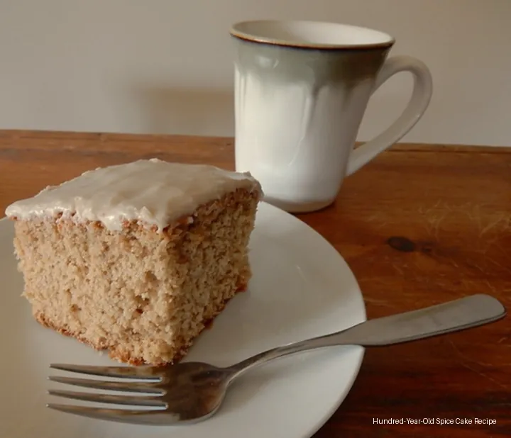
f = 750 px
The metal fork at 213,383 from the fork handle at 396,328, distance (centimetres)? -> About 7.4 centimetres
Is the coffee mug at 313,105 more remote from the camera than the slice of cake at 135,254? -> Yes
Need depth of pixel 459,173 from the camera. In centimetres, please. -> About 47.5 centimetres
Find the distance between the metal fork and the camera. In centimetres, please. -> About 28.2 centimetres
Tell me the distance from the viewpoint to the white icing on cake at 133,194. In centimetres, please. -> About 29.9 centimetres
